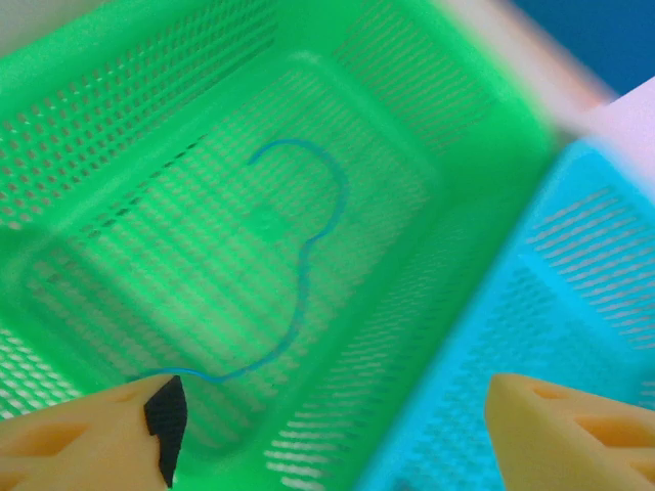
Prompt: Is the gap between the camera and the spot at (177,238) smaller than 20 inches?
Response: yes

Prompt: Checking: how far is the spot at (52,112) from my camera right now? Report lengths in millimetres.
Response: The spot at (52,112) sits about 200 millimetres away.

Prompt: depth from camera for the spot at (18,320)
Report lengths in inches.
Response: Somewhere near 9.1 inches.

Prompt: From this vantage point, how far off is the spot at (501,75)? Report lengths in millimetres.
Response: Roughly 297 millimetres.

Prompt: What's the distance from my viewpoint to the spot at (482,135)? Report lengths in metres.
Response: Looks like 0.327 metres.

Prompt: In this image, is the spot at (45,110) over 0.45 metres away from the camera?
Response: no

